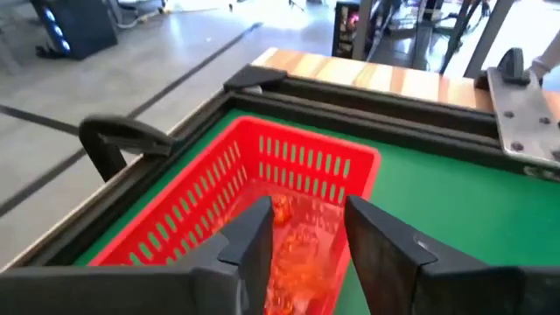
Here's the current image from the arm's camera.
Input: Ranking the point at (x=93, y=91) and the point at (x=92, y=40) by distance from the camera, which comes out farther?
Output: point at (x=92, y=40)
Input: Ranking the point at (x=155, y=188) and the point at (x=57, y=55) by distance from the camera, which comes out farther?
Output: point at (x=57, y=55)
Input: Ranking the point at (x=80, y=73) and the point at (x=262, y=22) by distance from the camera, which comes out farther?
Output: point at (x=262, y=22)
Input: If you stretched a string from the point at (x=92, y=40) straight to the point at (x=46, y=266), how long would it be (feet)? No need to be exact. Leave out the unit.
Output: 10
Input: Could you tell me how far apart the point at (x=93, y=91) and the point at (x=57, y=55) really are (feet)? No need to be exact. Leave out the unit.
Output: 3
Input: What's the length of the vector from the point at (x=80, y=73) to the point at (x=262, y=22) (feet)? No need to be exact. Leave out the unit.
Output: 6
